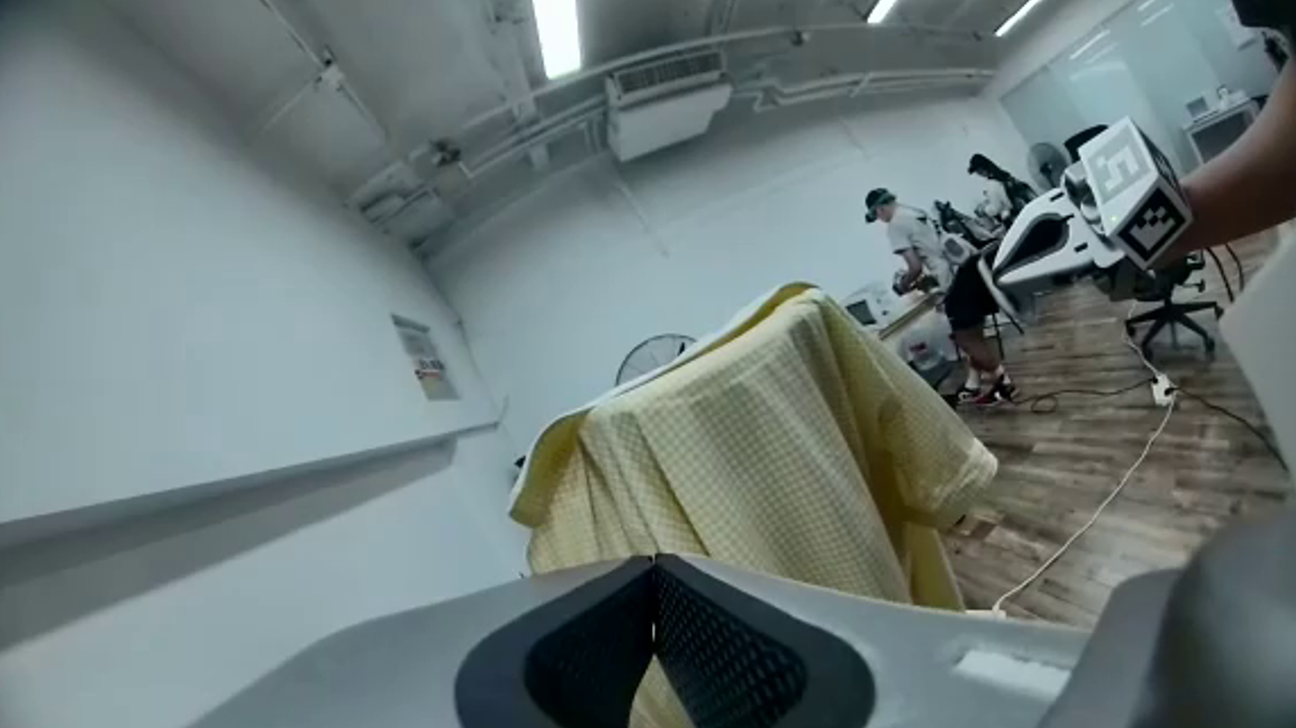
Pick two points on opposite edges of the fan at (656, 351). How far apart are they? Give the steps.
True size ≈ 60.4 cm
Edge pixels: (616, 372), (689, 335)
Apparent size = √((689 - 616)² + (372 - 335)²) = 82 px
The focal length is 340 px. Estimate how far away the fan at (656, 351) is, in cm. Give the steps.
Distance = focal length · true size / apparent size = 340 · 60.4 / 82 = 250.4 cm
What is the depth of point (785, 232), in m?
3.03
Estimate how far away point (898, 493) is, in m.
0.33
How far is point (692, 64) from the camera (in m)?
2.02
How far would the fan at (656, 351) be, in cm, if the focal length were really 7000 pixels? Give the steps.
Distance = focal length · true size / apparent size = 7000 · 60.4 / 82 = 5156.1 cm
